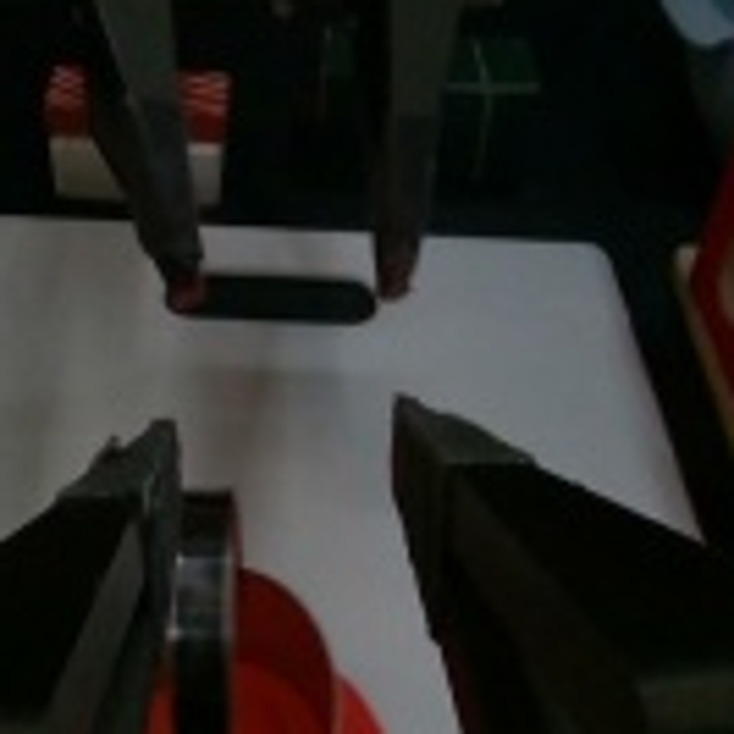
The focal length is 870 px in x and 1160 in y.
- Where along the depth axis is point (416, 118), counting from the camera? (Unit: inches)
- 7.4 inches from the camera.
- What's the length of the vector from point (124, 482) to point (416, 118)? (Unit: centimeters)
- roughly 10.0 centimeters
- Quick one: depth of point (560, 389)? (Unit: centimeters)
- About 31.4 centimeters.
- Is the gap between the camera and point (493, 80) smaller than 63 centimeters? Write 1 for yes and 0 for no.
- 1
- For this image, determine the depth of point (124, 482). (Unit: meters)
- I'd say 0.112 meters.
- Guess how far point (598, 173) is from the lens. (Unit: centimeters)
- It's roughly 39.5 centimeters from the lens.
